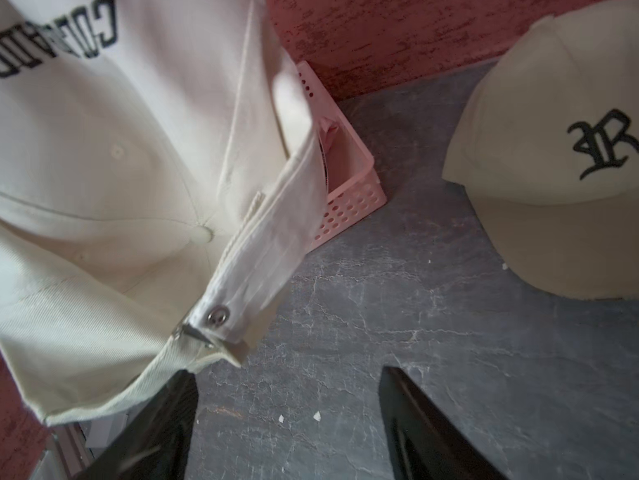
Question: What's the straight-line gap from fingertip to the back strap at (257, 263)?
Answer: Roughly 0.040 m.

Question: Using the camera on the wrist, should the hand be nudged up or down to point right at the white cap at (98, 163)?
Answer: Up.

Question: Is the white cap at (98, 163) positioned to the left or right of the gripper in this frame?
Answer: Left.

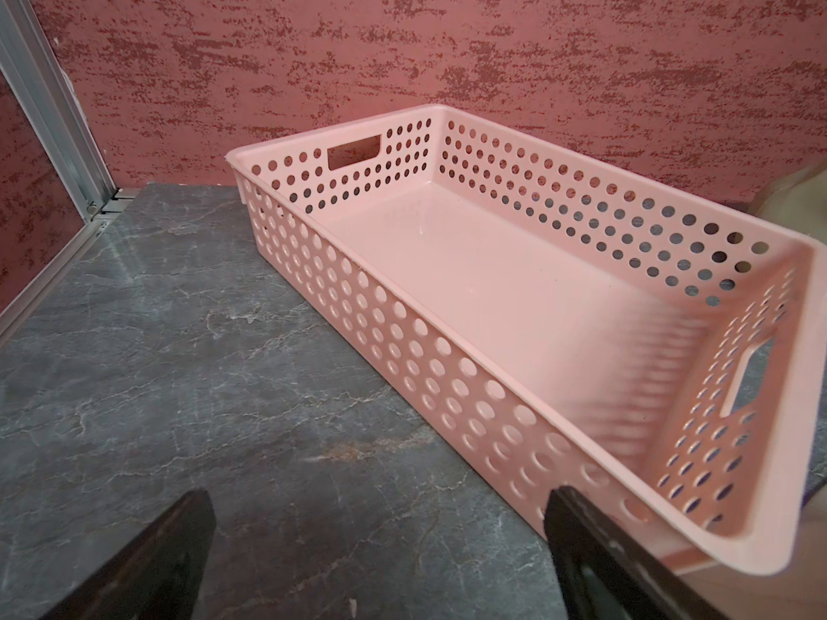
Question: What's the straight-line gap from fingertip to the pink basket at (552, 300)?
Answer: Roughly 0.248 m.

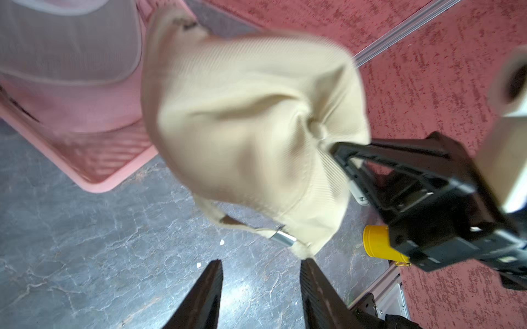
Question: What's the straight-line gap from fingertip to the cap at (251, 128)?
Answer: Roughly 0.068 m.

